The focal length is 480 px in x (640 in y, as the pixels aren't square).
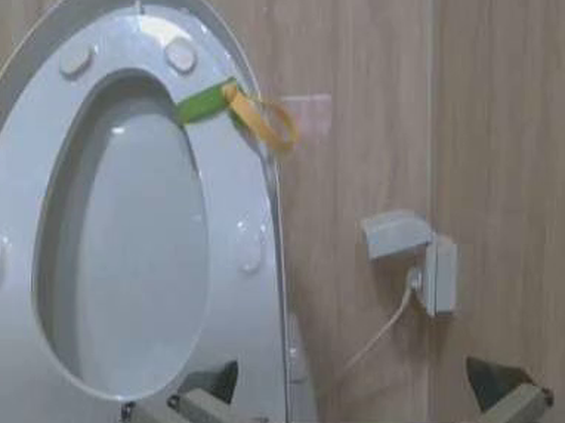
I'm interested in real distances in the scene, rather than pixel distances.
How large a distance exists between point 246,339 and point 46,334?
25.3 centimetres

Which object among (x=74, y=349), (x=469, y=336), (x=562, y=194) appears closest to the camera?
(x=562, y=194)

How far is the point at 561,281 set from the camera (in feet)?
1.538

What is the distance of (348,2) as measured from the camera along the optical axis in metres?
0.903

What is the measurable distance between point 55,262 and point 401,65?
2.107 feet

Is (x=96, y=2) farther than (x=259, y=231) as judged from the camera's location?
Yes

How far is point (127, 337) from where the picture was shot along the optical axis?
64.2cm

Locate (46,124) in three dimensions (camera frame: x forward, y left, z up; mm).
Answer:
(633, 294, 81)

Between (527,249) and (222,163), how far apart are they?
379 mm

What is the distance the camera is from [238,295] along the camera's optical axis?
564 mm

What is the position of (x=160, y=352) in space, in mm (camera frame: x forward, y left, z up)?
(635, 156, -137)

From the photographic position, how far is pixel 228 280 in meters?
0.568

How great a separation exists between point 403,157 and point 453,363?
0.314 metres

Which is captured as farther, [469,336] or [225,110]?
[469,336]

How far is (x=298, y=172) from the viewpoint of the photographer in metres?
0.929

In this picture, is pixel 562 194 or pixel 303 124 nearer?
pixel 562 194

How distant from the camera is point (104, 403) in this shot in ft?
1.883

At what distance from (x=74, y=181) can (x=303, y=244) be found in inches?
16.94

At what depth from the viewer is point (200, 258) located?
63.5cm

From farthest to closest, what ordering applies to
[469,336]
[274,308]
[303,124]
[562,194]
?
[303,124], [469,336], [274,308], [562,194]

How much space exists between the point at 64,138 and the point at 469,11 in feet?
1.943

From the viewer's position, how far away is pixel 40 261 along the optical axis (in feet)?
2.022

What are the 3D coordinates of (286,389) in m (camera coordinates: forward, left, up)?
(0.569, -0.005, -0.159)
